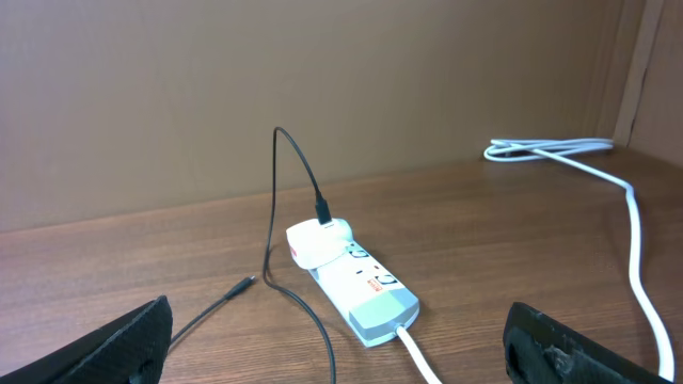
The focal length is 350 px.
> Suppose a fan blew on the thick white lead @ x=634, y=266 from the side that faces away from the centre of the picture. Which way would it get pushed, right or left?
Left.
> Would lifting the thick white lead @ x=634, y=266 straight up in the picture leave it on the right side of the image?
Yes.
